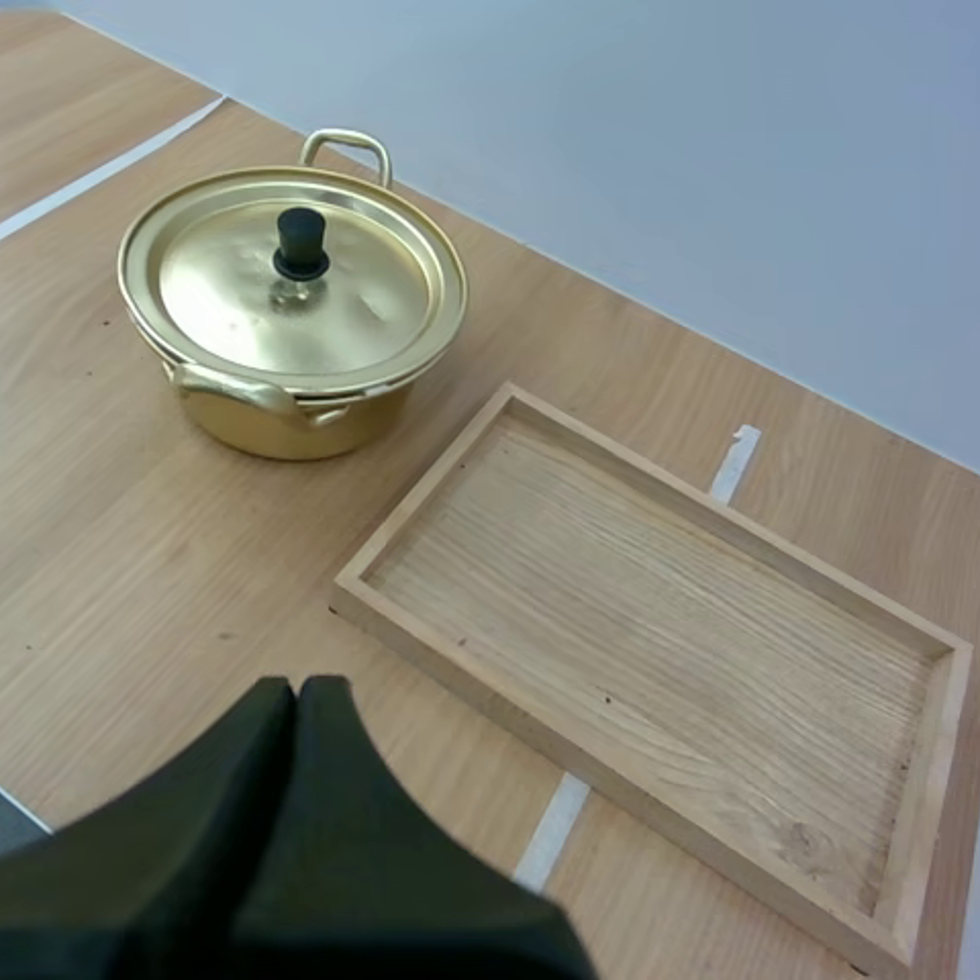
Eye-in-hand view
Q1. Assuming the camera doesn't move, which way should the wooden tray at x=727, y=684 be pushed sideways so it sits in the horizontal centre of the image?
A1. Left.

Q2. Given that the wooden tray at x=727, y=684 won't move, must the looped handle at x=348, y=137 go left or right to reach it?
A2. Right.

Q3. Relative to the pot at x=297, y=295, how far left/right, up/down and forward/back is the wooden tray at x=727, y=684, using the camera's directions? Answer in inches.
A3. Right: 7.8 inches, then down: 7.2 inches, then back: 0.6 inches.

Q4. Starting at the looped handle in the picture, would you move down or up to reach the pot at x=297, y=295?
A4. Down.

